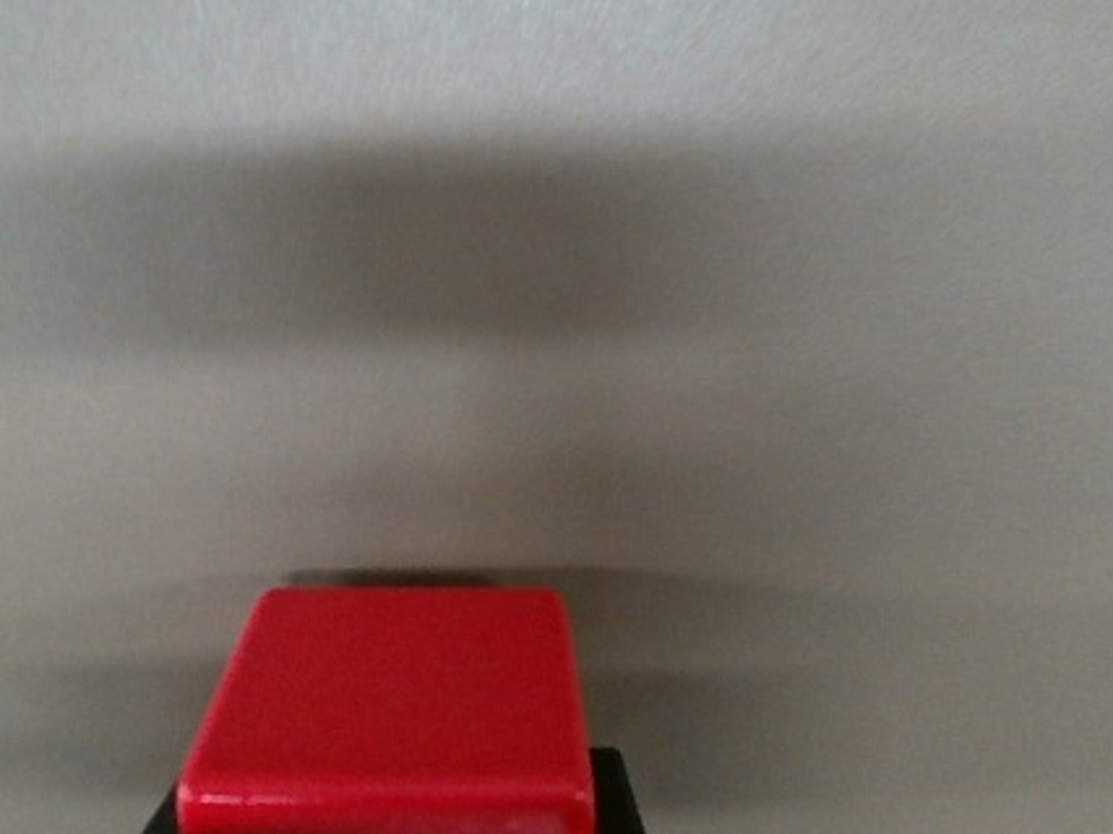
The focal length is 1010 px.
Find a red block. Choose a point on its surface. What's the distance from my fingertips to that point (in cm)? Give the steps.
Where the fingertips would meet: pixel (403, 802), depth ~ 16.4 cm
Red block: pixel (387, 793), depth ~ 12.0 cm
Forward = object depth - fingertip depth = 12.0 - 16.4 = -4.4 cm
Right of the fingertips ~ 0.1 cm
Down from the fingertips ~ -1.8 cm
Total distance = sqrt(forward**2 + right**2 + down**2) = sqrt((-4.4)**2 + 0.1**2 + (-1.8)**2) = 4.8 cm
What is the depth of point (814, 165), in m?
0.149
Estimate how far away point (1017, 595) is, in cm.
17.1
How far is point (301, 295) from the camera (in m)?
0.157
